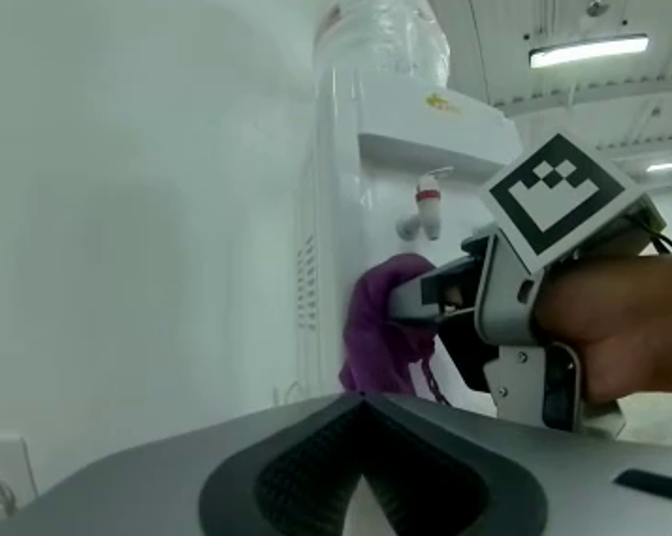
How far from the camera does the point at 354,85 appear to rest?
286 millimetres

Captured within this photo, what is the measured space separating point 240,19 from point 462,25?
2.564 meters

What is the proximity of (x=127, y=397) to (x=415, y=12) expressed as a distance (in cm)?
76.4

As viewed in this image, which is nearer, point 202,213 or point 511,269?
point 511,269

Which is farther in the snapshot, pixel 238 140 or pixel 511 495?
pixel 238 140

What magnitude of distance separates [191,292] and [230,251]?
0.101m

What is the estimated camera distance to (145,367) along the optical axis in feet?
1.066

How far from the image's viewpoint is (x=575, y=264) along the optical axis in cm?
10.9

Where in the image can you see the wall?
[38,141]

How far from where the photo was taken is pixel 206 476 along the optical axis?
0.060m

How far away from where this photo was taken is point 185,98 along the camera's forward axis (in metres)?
0.403

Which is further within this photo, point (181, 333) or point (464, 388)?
point (181, 333)

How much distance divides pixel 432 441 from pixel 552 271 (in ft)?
0.319

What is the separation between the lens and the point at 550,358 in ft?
0.374

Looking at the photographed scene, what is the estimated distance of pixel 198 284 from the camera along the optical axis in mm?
410

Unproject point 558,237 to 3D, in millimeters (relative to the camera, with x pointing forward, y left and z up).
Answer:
(106, -100, 13)

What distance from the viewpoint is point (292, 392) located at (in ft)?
1.590

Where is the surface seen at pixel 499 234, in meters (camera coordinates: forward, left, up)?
(0.137, -0.087, 0.018)
